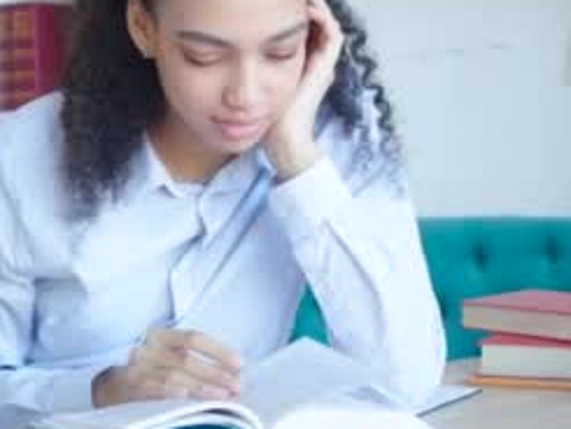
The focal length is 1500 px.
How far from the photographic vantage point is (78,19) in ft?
6.20

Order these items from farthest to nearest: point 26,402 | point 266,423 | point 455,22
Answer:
point 455,22
point 26,402
point 266,423

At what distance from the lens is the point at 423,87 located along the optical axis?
10.6ft

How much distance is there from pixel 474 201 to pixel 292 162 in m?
1.56

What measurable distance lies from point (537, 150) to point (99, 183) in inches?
61.0

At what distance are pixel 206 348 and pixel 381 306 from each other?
30 cm

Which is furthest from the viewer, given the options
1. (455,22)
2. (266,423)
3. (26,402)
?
(455,22)

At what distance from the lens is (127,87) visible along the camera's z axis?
1820mm

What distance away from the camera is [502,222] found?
9.88ft

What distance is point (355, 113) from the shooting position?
1.86 m

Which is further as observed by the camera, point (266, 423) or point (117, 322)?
point (117, 322)

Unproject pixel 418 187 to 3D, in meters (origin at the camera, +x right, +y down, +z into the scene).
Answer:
(0.29, -0.06, 3.28)

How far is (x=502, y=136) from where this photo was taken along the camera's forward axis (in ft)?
10.3

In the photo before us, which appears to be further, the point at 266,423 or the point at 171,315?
the point at 171,315

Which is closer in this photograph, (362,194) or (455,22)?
(362,194)

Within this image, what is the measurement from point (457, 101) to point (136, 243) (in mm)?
1577

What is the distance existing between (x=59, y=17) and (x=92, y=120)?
181 cm

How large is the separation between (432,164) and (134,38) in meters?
1.58

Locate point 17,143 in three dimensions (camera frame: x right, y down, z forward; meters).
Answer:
(-0.32, -0.08, 1.78)

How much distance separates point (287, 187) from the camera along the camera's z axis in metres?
1.66

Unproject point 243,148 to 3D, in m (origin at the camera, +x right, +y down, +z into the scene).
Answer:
(-0.05, -0.07, 1.67)

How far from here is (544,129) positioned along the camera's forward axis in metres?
3.08

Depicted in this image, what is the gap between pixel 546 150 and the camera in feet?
10.1
